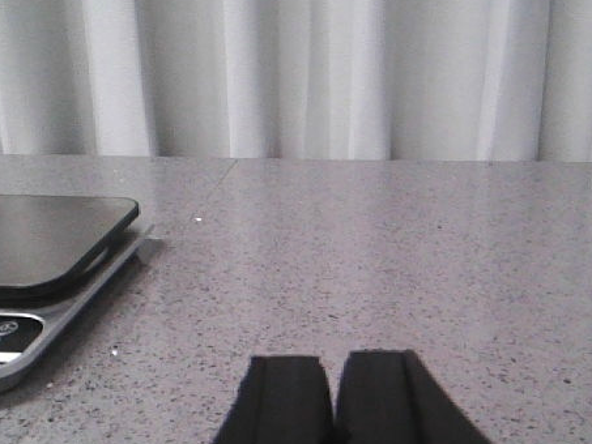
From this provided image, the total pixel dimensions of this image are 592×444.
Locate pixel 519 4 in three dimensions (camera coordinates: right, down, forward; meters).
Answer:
(0.225, -0.219, 0.647)

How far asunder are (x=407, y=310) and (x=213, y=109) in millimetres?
445

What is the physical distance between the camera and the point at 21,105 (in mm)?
750

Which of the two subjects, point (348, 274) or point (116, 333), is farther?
point (348, 274)

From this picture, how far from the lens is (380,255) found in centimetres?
45.4

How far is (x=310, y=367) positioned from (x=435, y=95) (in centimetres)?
64.9

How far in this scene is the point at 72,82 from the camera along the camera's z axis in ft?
2.53

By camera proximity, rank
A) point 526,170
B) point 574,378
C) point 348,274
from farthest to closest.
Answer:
1. point 526,170
2. point 348,274
3. point 574,378

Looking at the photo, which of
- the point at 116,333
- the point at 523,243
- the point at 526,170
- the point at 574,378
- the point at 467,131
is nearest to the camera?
the point at 574,378

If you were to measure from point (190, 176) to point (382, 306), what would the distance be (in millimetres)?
343

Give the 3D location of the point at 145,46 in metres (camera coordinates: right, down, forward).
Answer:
(-0.164, -0.192, 0.715)

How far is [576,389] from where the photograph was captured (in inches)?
11.69

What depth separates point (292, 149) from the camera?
75.3 cm

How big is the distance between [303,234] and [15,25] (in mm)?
441

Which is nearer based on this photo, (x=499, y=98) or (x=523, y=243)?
(x=523, y=243)

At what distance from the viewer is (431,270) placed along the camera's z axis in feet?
1.40

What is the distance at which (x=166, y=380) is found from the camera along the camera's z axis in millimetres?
312

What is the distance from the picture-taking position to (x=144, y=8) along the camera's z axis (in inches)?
27.76

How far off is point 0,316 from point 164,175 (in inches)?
14.01

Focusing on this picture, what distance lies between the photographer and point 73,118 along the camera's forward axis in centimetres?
78.5

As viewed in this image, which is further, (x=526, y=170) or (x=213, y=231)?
(x=526, y=170)

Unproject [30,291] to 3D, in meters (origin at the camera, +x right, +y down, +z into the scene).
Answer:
(-0.137, 0.036, 0.339)

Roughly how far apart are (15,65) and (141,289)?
443 millimetres
